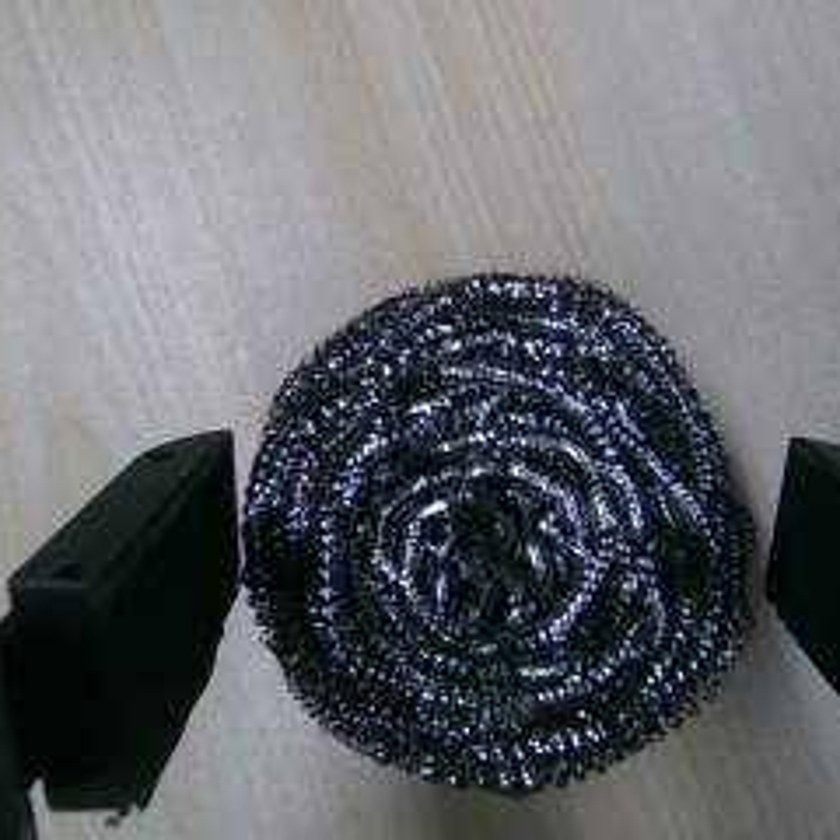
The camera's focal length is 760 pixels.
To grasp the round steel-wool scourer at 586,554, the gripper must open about 5 cm.
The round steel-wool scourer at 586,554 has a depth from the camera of 8 cm.
